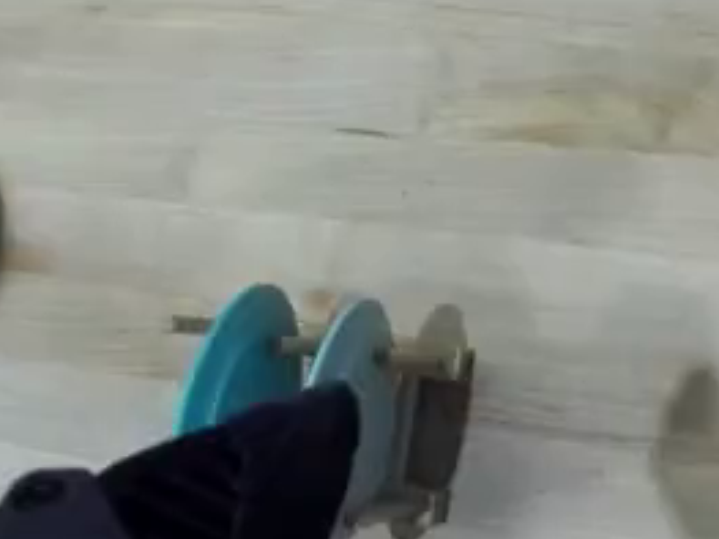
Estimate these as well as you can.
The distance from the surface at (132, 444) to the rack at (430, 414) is 16.4 centimeters.
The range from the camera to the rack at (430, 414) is 47.8 centimeters.
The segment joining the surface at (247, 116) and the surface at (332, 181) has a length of 6.1 centimeters.
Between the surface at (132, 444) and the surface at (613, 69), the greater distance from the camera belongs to the surface at (132, 444).
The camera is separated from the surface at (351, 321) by 40.3 centimeters.
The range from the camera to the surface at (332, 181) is 51.6 centimeters.
